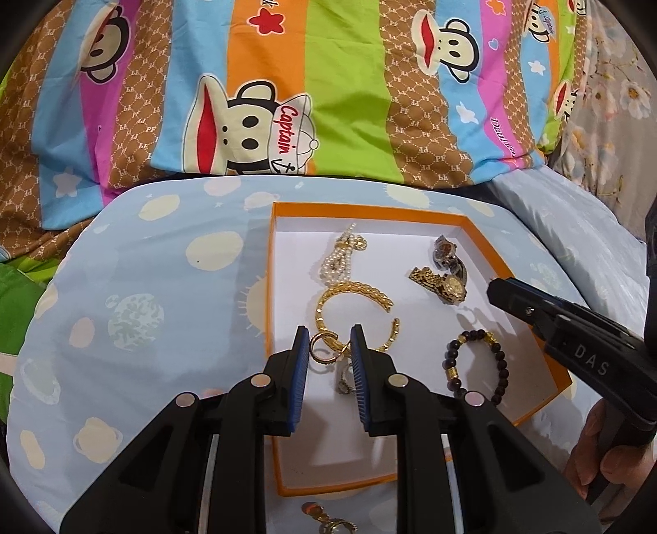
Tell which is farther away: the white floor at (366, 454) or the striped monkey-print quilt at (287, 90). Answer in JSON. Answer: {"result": "striped monkey-print quilt"}
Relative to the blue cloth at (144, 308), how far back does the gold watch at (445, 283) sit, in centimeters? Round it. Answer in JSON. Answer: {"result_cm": 4}
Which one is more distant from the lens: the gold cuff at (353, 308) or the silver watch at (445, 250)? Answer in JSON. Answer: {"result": "silver watch"}
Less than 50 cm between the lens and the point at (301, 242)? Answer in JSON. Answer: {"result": true}
